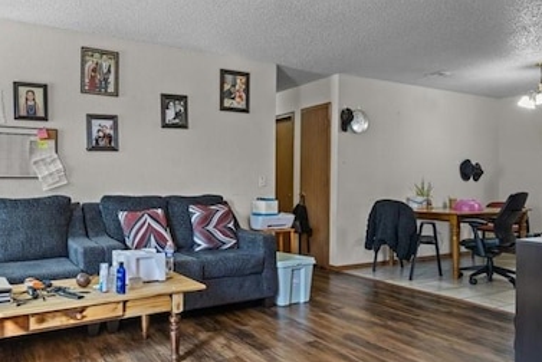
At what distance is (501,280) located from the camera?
16.8ft

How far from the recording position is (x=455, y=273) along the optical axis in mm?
4995

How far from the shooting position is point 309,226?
571 centimetres

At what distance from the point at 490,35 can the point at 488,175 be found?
3.53 m

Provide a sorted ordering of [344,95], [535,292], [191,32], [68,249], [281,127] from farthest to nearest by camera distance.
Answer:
1. [281,127]
2. [344,95]
3. [191,32]
4. [68,249]
5. [535,292]

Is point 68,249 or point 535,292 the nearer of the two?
point 535,292

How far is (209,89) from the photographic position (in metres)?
4.39

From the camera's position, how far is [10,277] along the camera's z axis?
2.49 meters

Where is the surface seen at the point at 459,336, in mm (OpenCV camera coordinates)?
(1260, 1071, 3189)

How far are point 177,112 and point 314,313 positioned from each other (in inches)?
87.5

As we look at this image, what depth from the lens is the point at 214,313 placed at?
3475 mm

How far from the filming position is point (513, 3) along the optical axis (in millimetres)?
3445

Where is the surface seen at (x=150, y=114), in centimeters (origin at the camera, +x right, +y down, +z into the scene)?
(-116, -63, 402)

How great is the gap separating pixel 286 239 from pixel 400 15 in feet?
7.20

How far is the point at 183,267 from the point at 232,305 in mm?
766

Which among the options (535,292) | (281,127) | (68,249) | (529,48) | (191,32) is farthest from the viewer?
(281,127)

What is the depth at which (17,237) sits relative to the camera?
9.74 ft

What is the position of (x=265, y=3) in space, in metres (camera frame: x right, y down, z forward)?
(-0.06, -1.29, 3.21)

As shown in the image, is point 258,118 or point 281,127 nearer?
point 258,118

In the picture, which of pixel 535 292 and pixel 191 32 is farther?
pixel 191 32

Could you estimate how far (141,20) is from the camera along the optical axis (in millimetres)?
3424

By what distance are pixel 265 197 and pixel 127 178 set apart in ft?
5.02

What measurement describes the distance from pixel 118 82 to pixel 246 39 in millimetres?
1230
